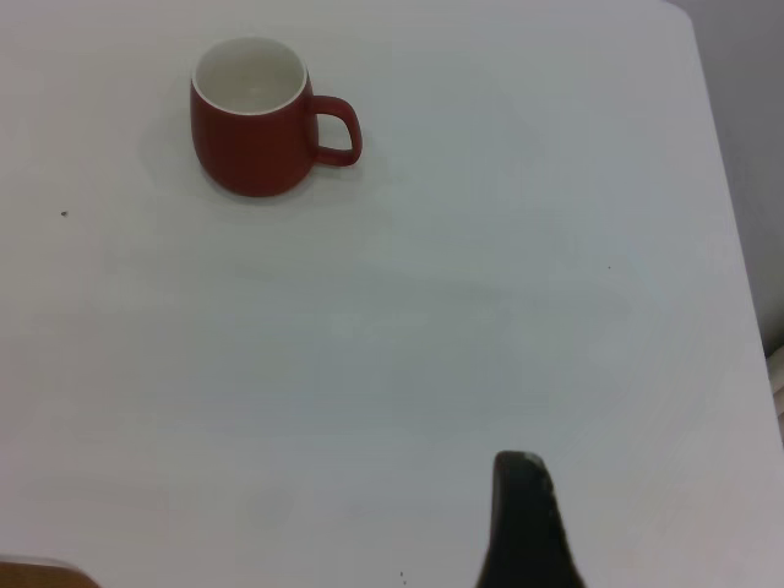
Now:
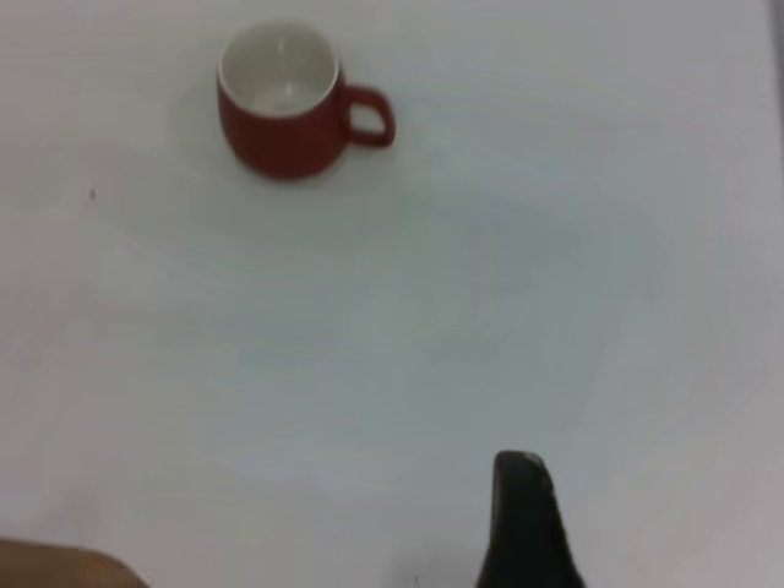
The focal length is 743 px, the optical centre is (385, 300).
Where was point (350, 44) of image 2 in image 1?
[316, 84]
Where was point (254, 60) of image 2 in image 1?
[224, 82]
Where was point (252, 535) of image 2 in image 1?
[224, 539]
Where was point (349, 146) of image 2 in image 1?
[317, 166]
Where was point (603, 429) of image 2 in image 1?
[588, 417]
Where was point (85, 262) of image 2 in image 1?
[51, 276]
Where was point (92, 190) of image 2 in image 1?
[61, 211]
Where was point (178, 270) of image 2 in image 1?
[147, 280]
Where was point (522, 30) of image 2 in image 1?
[476, 70]
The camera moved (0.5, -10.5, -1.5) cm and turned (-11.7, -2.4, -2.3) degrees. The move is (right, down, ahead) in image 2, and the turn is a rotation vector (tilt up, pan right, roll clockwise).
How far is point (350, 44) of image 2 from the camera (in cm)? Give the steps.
In image 1: (316, 84)
Lens distortion: small
With the camera's turn undone = (316, 84) rotated by (11.7, 2.4, 2.3) degrees = (355, -95)
Shift in y = -95 - 44 = -139 px
Pixels from centre = -95 - 300 = -395 px
Depth = (focal length * move down - pixels from centre * move ahead) / shift = (743 * (-10.5) - (-395) * (-1.5)) / (-139) = (-7801.5 - 592.5) / (-139) = -8394 / (-139) = 60.4 cm
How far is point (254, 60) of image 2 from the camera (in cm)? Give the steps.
In image 1: (224, 82)
Lens distortion: small
With the camera's turn undone = (224, 82) rotated by (11.7, 2.4, 2.3) degrees = (257, -100)
Shift in y = -100 - 60 = -160 px
Pixels from centre = -100 - 300 = -400 px
Depth = (focal length * move down - pixels from centre * move ahead) / shift = (743 * (-10.5) - (-400) * (-1.5)) / (-160) = (-7801.5 - 600) / (-160) = -8401.5 / (-160) = 52.5 cm
